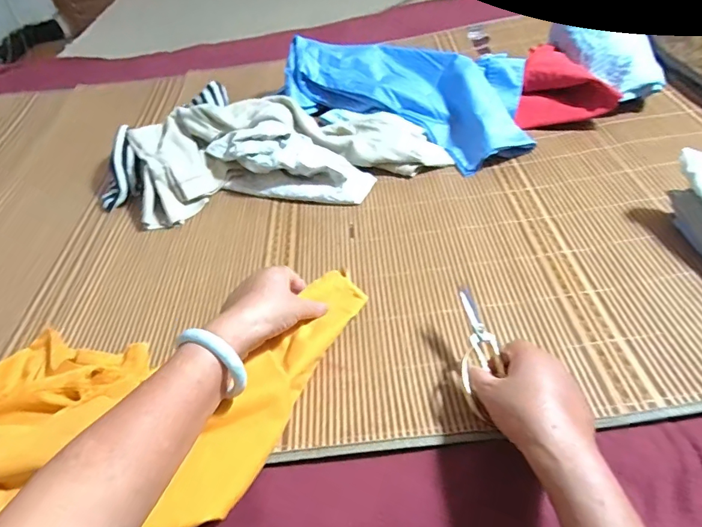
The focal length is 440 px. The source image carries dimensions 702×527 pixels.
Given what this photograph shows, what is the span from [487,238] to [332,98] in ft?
1.447

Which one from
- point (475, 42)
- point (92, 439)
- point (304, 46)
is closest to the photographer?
point (92, 439)

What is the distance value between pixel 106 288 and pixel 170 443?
0.357 meters

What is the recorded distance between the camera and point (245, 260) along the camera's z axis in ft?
2.035

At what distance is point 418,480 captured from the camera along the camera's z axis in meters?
0.384

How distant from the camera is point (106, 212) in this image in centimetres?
73.6

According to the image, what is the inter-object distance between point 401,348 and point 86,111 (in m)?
0.922

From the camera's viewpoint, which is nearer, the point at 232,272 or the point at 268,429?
the point at 268,429

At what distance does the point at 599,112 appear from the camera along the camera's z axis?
0.726m

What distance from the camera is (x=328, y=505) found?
0.387 meters

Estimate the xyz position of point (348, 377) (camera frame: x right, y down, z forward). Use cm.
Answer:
(-0.2, 12.1, 47.1)

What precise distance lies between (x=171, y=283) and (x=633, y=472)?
1.832 ft

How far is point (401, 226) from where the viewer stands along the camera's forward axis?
0.638 m

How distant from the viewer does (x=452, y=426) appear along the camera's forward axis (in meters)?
0.417

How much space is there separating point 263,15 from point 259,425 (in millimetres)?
1353

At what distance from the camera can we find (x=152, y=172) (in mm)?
681

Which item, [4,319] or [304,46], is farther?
[304,46]

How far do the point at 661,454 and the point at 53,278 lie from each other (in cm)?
75.3

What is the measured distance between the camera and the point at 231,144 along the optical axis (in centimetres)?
70.5

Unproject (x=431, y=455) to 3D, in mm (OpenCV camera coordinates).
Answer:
(73, 173, 400)

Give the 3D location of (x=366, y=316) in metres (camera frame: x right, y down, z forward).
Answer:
(0.019, 0.063, 0.528)

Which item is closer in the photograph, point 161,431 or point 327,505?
point 161,431

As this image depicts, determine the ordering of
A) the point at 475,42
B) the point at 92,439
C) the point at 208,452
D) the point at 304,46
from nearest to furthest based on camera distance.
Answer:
the point at 92,439 < the point at 208,452 < the point at 304,46 < the point at 475,42
